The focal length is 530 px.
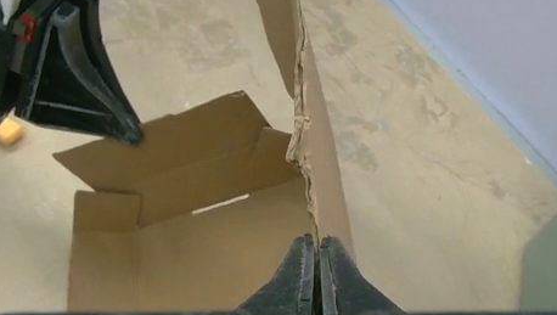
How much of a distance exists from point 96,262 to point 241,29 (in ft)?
1.16

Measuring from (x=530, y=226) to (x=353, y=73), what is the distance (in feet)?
0.93

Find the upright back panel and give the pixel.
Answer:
(299, 71)

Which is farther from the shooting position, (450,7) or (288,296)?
(450,7)

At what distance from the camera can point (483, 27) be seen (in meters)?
0.66

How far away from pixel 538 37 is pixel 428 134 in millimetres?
173

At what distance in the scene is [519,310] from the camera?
535 mm

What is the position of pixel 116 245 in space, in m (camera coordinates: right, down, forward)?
(-0.139, 0.075, 0.473)

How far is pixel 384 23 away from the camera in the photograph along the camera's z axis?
0.72 meters

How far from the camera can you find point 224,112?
0.41 m

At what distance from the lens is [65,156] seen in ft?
1.38

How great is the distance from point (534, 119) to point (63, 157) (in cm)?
54.5

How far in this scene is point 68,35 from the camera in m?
0.34

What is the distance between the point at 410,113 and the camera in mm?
651

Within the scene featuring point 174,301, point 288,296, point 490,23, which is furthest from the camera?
point 490,23

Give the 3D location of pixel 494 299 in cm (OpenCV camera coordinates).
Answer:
(22.8, 15.0, 54.1)

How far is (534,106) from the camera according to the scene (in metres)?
0.64

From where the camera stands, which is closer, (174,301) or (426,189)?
(174,301)
